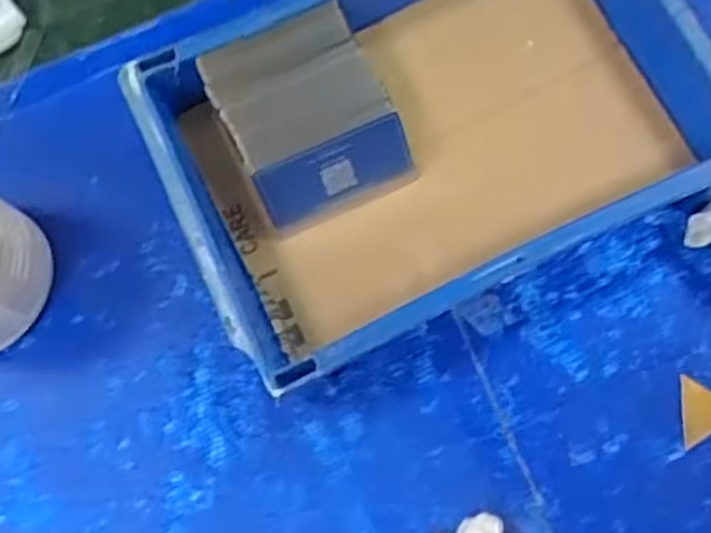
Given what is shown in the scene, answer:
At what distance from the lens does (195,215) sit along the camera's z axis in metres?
0.453

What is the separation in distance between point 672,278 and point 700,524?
0.453 ft

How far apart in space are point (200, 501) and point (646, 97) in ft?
1.162

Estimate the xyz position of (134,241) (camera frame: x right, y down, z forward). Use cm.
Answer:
(-13.8, -1.6, 52.9)

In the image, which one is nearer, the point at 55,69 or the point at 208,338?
the point at 208,338

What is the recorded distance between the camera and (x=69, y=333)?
510 mm

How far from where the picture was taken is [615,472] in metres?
0.460

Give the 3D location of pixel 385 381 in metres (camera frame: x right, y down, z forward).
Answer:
(0.018, 0.067, 0.487)

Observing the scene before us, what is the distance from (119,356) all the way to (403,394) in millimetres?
170

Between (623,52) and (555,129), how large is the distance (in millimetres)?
65

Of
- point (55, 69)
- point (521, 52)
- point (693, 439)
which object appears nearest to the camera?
point (693, 439)

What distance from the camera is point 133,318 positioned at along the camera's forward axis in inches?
20.15

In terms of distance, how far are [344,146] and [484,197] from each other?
91 mm

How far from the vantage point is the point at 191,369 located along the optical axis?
49.9cm

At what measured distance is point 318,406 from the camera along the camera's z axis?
487mm

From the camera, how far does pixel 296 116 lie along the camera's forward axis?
1.520ft

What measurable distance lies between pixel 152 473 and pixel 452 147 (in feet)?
0.846

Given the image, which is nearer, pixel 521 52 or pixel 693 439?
pixel 693 439

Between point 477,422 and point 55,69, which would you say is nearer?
point 477,422

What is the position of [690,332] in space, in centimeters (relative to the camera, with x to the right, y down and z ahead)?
(19.5, 3.9, 47.5)

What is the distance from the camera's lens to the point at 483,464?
1.542 ft

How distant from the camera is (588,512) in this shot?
0.457m

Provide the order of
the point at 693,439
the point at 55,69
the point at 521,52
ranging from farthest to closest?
the point at 55,69
the point at 521,52
the point at 693,439
